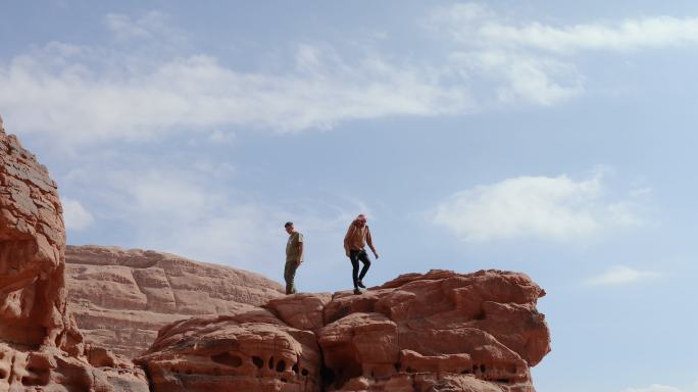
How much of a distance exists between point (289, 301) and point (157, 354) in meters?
4.54

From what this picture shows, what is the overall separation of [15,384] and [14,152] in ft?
17.2

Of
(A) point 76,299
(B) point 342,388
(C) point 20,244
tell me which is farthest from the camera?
(A) point 76,299

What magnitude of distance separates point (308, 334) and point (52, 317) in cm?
727

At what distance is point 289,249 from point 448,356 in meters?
6.39

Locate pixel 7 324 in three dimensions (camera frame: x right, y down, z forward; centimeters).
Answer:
(-753, 282, 2188)

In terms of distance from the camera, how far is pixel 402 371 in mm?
26406

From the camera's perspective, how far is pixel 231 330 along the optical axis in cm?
2611

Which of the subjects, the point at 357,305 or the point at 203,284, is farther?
the point at 203,284

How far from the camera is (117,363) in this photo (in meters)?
24.0

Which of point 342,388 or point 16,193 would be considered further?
point 342,388

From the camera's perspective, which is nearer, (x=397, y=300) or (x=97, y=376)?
(x=97, y=376)

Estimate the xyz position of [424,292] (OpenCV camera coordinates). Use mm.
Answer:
(2174, 2795, 28750)

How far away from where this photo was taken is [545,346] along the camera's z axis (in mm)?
28406

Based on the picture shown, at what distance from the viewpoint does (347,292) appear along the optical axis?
29406 mm

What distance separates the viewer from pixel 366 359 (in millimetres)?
26422

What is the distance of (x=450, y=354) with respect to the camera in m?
26.9

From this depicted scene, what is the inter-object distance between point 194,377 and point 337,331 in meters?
4.17

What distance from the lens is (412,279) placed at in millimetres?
29906

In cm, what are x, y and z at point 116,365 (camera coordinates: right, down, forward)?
(-561, 411, 2398)

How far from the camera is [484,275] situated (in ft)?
94.3

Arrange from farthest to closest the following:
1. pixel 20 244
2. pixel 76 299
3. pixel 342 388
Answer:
pixel 76 299 → pixel 342 388 → pixel 20 244

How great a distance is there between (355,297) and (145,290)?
71.4 ft
